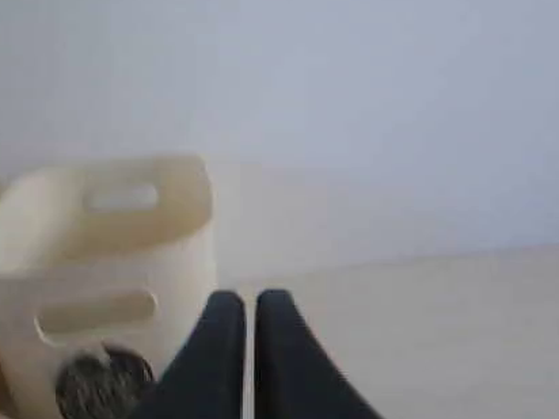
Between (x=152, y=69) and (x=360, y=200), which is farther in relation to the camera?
(x=360, y=200)

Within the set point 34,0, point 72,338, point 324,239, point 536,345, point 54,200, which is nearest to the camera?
point 72,338

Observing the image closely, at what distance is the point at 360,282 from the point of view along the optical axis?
697 mm

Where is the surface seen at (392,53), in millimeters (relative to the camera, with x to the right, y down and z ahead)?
(110, -151, 642)

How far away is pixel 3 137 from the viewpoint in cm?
64.9

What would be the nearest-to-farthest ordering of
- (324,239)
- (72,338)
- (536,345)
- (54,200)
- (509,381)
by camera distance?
(72,338)
(509,381)
(536,345)
(54,200)
(324,239)

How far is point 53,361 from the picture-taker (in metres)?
0.458

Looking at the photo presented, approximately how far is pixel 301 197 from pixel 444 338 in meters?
0.199

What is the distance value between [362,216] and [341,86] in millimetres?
140

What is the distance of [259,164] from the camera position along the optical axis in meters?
0.675

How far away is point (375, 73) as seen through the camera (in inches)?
25.53

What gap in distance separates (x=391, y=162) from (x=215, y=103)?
189 millimetres

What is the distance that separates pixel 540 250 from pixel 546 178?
0.078 m

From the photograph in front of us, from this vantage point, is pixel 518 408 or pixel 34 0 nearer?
pixel 518 408

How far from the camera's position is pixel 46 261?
2.132ft

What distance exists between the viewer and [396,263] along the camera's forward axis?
2.386ft

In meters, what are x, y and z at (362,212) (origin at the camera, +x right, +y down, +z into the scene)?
(0.087, 0.002, 0.701)

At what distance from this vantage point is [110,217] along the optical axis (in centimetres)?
67.6

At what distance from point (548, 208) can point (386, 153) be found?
0.603 ft

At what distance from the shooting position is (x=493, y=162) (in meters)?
0.690

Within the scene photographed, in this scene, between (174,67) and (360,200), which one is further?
(360,200)

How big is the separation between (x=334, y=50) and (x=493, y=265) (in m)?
0.274

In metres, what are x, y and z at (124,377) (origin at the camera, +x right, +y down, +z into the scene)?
(-0.107, 0.115, 0.470)
